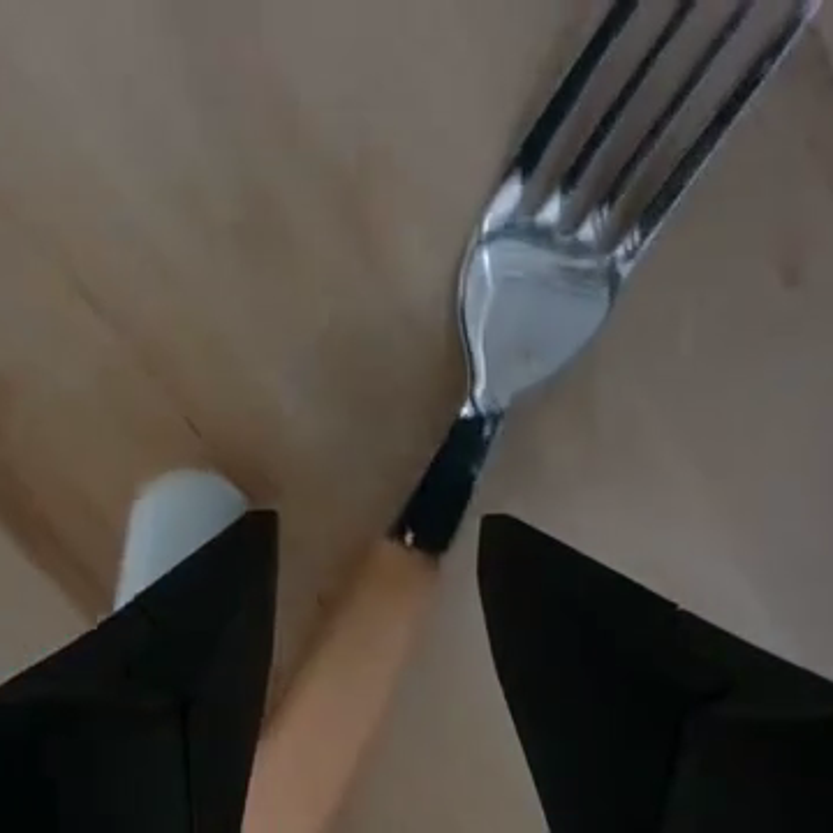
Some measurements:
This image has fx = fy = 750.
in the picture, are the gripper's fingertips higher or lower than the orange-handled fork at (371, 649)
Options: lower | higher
higher
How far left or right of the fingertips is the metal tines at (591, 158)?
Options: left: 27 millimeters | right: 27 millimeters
right: 27 millimeters
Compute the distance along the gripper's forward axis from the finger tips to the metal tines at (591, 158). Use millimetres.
15 millimeters.
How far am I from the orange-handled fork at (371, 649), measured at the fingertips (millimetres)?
20 millimeters.
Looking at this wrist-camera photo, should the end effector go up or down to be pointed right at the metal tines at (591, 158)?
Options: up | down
up
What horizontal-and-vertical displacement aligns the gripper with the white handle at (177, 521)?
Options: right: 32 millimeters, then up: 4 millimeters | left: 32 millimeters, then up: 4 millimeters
left: 32 millimeters, then up: 4 millimeters
